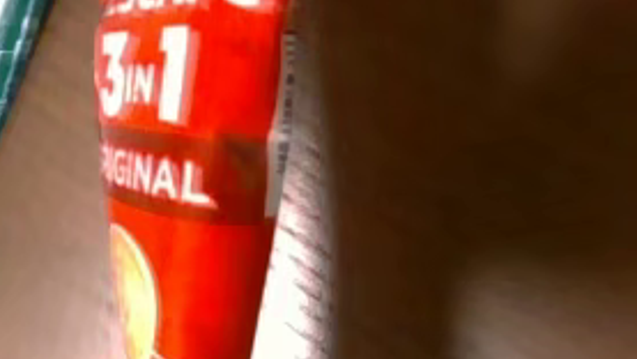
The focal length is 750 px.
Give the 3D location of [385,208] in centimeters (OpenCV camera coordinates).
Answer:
(0.9, 0.4, 11.4)

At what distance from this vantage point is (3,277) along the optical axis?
5.32 inches

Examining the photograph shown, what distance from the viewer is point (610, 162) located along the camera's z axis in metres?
0.105

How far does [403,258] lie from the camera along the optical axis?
0.115m

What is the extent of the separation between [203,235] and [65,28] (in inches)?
2.49

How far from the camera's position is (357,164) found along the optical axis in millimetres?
113

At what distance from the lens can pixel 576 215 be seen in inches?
4.26

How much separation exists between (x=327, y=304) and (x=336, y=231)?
0.041ft

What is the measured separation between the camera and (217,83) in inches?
2.74

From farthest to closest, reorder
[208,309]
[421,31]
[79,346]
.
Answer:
[79,346] → [421,31] → [208,309]

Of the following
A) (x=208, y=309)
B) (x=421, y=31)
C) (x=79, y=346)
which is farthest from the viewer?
(x=79, y=346)

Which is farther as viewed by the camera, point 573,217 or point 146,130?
point 573,217

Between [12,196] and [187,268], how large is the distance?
0.238 ft

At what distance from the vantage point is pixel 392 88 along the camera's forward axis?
109mm

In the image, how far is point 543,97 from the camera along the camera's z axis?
0.345 ft

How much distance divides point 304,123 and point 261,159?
0.043 m

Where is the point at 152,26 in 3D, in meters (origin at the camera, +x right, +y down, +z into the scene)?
(-0.016, -0.015, 0.073)

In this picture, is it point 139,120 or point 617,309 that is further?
point 617,309

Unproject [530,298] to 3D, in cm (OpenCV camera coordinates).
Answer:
(2.9, 1.7, 11.2)

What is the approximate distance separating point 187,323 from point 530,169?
5.6 centimetres

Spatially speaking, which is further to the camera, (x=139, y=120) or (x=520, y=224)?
(x=520, y=224)

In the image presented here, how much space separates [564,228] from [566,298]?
1.0 cm

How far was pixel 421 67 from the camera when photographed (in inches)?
4.24
